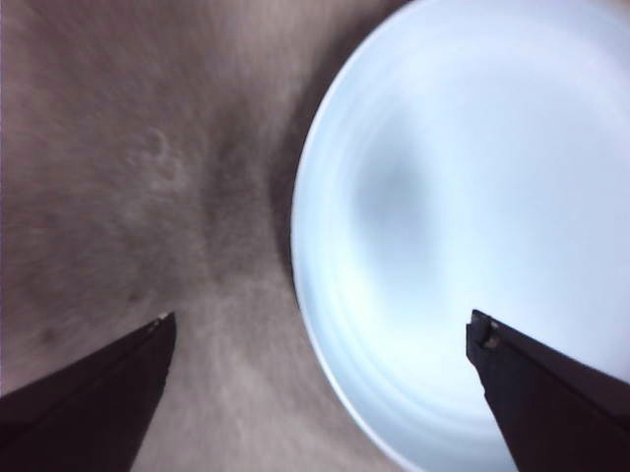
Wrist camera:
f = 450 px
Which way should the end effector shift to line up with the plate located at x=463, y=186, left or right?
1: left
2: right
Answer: 2: right
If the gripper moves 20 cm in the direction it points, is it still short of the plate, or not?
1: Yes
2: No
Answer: 2: No
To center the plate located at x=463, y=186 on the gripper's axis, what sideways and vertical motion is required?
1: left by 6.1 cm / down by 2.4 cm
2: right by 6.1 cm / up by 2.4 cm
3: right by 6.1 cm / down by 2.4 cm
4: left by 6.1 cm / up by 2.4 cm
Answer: 2: right by 6.1 cm / up by 2.4 cm
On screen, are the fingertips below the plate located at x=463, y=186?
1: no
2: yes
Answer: 2: yes
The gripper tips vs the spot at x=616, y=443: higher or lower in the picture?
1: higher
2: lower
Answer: 1: higher
